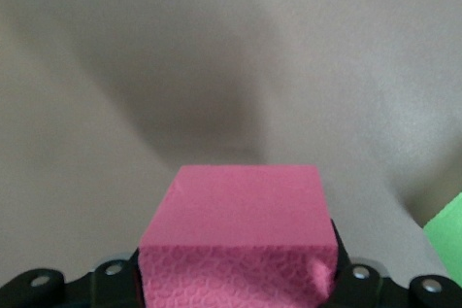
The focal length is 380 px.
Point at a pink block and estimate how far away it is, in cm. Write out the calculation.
Position in the image: (239, 246)
Edge pixels: (140, 249), (337, 249)
Size in pixels = 337 - 140 = 197 px
Actual size ~ 5.8 cm
Distance from the camera = focal length * actual size / size in pixels = 380 * 5.8 / 197 = 11.2 cm
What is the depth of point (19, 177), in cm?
24.9
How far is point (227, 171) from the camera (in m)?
0.161
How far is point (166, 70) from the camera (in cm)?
22.5
